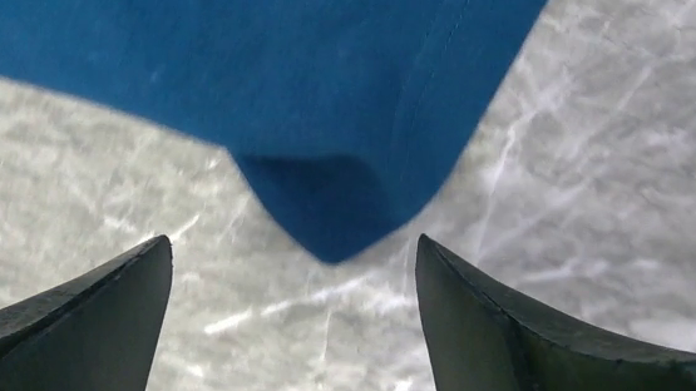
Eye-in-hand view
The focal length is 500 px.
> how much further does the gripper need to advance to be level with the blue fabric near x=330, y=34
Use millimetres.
42 millimetres.
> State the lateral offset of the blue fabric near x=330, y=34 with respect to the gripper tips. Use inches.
Right by 0.4 inches.
